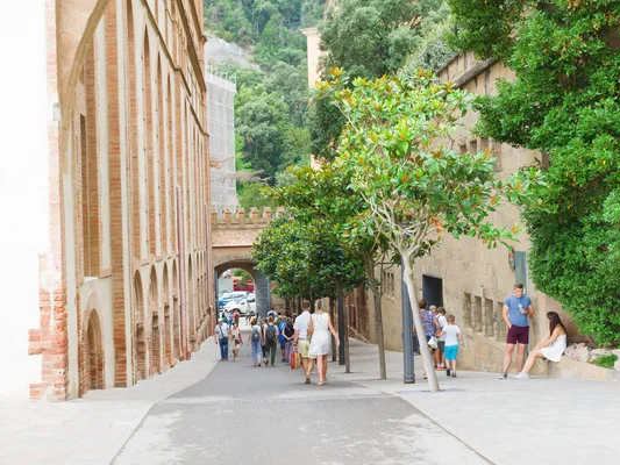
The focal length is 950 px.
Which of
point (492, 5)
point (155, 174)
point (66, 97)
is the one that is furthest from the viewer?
point (155, 174)

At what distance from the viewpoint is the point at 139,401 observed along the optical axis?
13.6 meters

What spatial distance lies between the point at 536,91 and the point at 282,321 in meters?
19.0

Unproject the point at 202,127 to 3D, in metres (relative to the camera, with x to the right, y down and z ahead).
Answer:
(-6.35, -6.25, 56.36)

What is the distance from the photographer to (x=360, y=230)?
49.9ft

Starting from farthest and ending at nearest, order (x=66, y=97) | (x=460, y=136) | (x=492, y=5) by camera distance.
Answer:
(x=460, y=136), (x=492, y=5), (x=66, y=97)

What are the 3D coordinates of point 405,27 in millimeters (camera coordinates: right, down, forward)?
(4089, -8802, 40784)

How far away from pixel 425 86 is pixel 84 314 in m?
6.82

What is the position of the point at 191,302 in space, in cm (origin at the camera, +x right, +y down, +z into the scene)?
(-490, 291, 3924)

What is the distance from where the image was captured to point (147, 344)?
75.9 ft

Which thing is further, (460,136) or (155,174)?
(155,174)

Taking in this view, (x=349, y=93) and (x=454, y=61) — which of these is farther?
(x=454, y=61)

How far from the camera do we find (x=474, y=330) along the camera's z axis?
22.4 meters

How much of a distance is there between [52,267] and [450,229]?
5.84m

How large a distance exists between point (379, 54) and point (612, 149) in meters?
28.4

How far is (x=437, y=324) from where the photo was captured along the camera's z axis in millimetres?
18536

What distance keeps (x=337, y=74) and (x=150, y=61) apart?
13.7 m

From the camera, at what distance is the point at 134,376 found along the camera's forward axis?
20876mm

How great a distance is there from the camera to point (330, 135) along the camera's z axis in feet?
132

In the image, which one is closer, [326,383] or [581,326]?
[581,326]

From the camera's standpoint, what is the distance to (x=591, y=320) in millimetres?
14864

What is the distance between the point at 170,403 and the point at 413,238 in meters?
4.46

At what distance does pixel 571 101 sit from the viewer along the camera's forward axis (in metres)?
14.5
